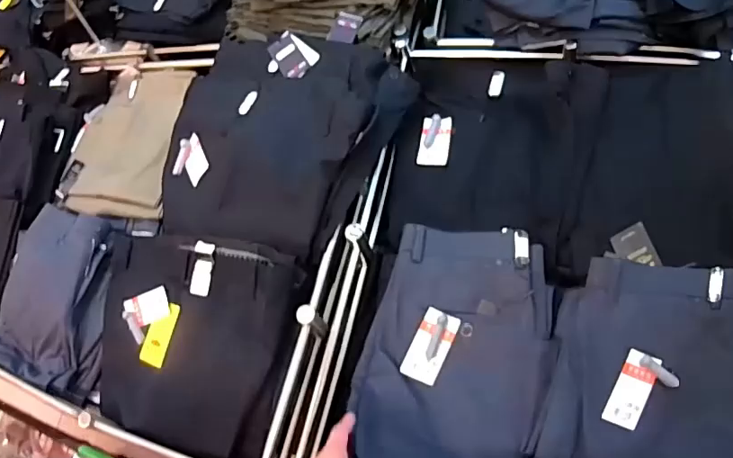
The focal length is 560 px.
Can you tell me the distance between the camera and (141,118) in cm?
102.3

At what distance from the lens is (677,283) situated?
0.618 m

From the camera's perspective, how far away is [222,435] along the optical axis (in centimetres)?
70.5

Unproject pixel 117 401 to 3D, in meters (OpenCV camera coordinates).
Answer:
(-0.376, 0.275, 0.765)

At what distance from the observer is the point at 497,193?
0.777 metres

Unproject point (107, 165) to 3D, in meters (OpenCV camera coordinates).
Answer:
(-0.506, -0.116, 0.995)

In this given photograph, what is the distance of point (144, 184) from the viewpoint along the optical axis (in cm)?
95.5

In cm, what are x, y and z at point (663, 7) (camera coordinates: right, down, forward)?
(46.8, -32.6, 71.8)

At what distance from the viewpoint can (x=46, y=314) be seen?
2.710 feet

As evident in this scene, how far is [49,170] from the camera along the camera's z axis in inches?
40.64

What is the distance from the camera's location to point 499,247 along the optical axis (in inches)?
28.04

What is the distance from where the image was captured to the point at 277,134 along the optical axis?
2.678 feet
